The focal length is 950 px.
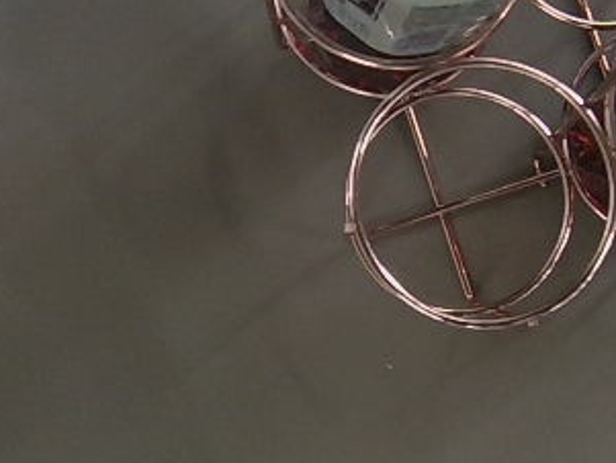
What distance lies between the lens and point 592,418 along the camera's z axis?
0.413 m

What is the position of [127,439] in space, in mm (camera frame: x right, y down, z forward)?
(-78, 90, 418)

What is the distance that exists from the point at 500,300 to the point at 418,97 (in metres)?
0.095

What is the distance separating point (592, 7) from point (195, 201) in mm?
197

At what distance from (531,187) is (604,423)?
109 millimetres

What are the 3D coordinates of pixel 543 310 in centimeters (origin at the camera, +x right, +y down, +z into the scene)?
(10.3, 3.4, 41.0)

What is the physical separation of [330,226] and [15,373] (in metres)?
0.151

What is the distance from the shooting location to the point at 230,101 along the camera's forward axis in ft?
1.388

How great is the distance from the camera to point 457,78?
16.56 inches

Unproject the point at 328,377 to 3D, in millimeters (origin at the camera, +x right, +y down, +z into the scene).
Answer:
(9, 64, 417)

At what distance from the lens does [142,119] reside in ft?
1.389

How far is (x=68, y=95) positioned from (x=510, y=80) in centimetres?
19.5

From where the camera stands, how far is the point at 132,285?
421 millimetres

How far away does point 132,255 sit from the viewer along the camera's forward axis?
16.59 inches

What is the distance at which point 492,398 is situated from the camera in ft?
1.360

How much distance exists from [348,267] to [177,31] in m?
0.128

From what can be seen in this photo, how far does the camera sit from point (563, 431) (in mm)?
413

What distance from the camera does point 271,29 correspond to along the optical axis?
0.423 m
